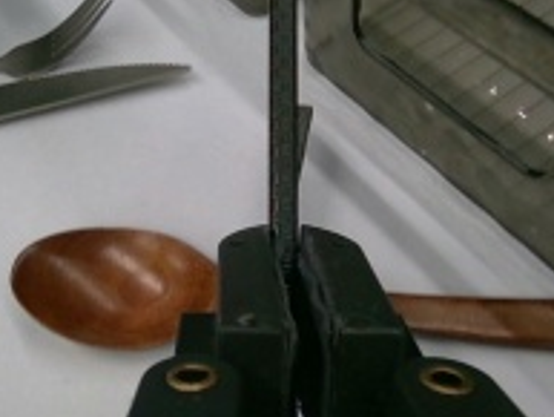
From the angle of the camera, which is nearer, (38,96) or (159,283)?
(159,283)

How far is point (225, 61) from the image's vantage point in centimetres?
26.5

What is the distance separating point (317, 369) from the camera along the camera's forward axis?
77 millimetres

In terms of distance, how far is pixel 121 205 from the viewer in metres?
0.23

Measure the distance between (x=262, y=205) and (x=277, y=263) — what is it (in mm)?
135

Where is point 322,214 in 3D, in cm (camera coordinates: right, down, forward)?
(1.5, 0.2, 21.9)

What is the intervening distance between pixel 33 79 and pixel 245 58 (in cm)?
9.4

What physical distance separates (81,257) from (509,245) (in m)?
0.14

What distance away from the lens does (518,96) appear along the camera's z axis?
24.0cm

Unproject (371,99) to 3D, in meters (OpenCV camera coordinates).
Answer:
(0.034, -0.040, 0.233)

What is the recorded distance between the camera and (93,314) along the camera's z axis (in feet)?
0.62

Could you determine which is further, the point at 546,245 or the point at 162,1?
the point at 162,1

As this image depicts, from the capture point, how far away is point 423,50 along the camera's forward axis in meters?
0.26

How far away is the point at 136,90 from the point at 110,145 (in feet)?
0.10

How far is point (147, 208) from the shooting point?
0.23 m

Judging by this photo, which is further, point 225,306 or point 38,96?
point 38,96

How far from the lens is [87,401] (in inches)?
7.32

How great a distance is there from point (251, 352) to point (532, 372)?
0.454ft

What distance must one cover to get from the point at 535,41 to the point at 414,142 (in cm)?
7.1

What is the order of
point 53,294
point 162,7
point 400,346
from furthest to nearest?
point 162,7 → point 53,294 → point 400,346

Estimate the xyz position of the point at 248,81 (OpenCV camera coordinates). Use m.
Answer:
(-0.012, -0.051, 0.257)

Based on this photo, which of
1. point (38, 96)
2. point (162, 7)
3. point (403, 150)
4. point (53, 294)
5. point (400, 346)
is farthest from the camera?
point (162, 7)

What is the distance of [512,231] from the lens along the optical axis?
206 mm
